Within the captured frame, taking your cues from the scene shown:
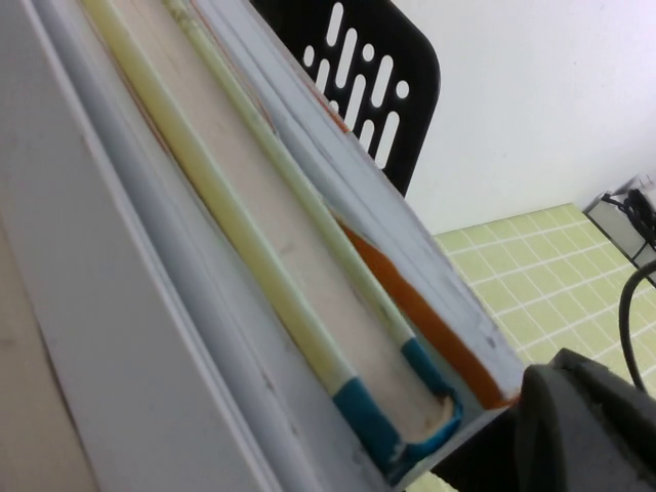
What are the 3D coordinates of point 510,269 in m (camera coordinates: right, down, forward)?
(0.216, 0.020, 0.751)

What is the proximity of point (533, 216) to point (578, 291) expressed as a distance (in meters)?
0.139

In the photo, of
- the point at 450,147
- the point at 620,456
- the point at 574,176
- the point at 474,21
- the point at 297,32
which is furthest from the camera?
the point at 574,176

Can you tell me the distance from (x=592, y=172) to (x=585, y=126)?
0.187 m

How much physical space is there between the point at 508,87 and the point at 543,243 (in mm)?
359

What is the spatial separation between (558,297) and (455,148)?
0.947 feet

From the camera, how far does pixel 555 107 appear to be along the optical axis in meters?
0.625

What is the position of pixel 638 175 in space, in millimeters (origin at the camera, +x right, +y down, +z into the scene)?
(521, -130, 1066)

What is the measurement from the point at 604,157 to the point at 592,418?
0.851 metres

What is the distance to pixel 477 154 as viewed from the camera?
0.608 metres

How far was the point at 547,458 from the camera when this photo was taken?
9.2 centimetres

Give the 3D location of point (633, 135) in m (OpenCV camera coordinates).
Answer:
(0.413, -0.159, 0.856)

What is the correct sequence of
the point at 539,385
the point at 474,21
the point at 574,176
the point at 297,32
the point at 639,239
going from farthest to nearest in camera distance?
the point at 639,239, the point at 574,176, the point at 474,21, the point at 297,32, the point at 539,385

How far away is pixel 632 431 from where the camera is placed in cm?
9.1

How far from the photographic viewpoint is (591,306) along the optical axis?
78.0 centimetres

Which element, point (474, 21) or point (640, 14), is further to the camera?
point (640, 14)

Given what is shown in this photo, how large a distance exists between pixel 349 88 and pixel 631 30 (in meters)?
0.403

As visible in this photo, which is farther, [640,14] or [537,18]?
[640,14]

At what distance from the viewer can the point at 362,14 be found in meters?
0.289

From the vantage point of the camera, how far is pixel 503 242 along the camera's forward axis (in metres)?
0.790

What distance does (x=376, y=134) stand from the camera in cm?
30.0

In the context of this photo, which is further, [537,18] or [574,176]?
[574,176]

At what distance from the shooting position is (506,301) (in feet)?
2.280
